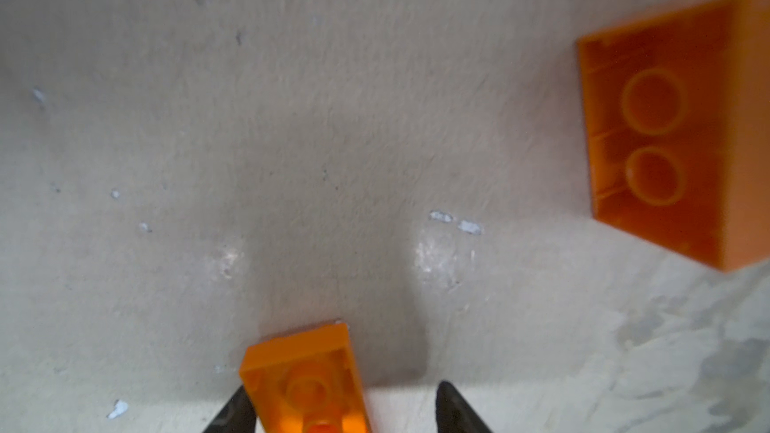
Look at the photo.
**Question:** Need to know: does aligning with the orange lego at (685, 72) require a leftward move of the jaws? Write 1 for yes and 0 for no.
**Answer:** 0

